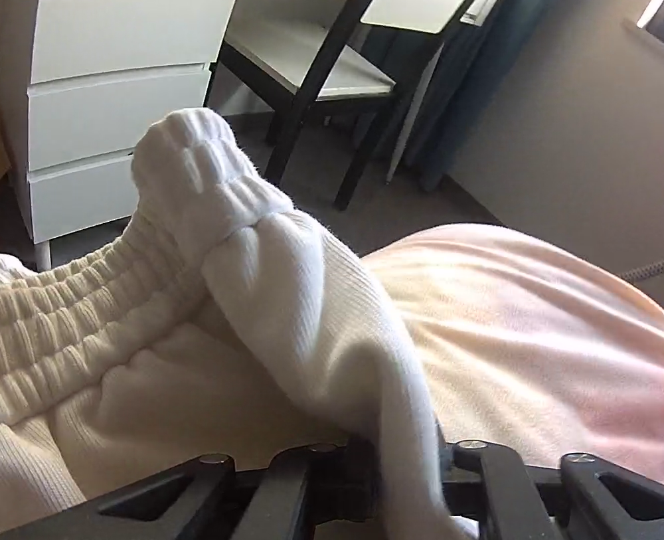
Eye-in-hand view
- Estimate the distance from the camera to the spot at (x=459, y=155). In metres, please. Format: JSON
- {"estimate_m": 1.616}
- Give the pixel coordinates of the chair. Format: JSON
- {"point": [392, 9]}
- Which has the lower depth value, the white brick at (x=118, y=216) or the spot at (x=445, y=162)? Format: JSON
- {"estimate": null}
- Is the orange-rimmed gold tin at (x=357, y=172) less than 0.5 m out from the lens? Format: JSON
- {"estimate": null}
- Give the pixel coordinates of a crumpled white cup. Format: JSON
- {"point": null}
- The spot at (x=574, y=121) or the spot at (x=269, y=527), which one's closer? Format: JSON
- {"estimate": "spot at (x=269, y=527)"}
